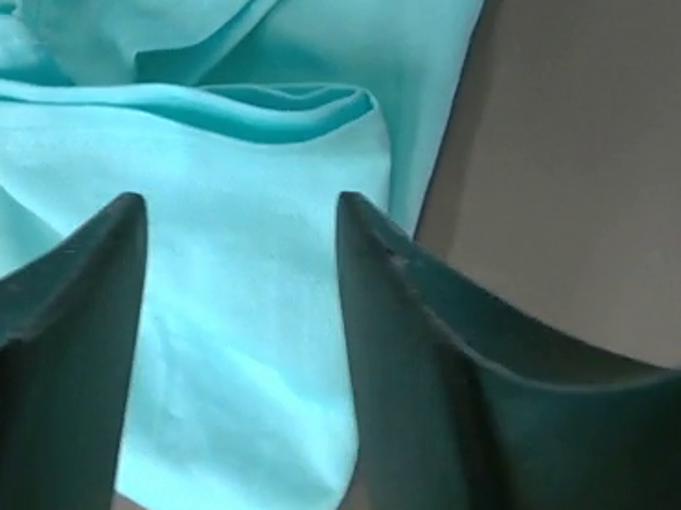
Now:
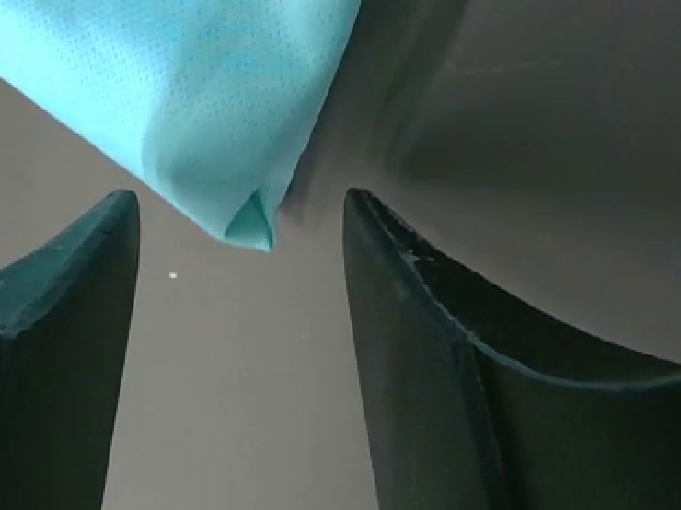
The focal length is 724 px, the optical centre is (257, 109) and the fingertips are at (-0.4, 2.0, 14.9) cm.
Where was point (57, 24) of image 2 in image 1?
[172, 466]
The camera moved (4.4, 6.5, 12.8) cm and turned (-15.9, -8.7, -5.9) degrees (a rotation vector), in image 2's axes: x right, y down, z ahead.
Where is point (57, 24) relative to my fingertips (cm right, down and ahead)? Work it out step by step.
Match in image 1: (172, 466)
Lens distortion: small
Without the rotation = (172, 466) rotated by (15.9, 8.7, 5.9) degrees = (262, 235)
Shift in y = 235 - 24 = 211 px
Pixels from centre = 235 - 109 = 126 px
Depth = (focal length · move down - pixels from centre · move ahead) / shift = (724 · 6.5 - 126 · 12.8) / 211 = (4706 - 1612.8) / 211 = 3093.2 / 211 = 14.7 cm
Right of the camera = (x - centre x) · depth / focal length = (57 - 257) · 14.7 / 724 = -4.1 cm
Down from the camera = (y - centre y) · depth / focal length = (24 - 109) · 14.7 / 724 = -1.7 cm
Offset = (right, down, depth) - fingertips = (-4.1, -1.7, 14.7) - (-0.4, 2.0, 14.9) = (-3.7, -3.7, -0.2) cm
Between the fingers? no
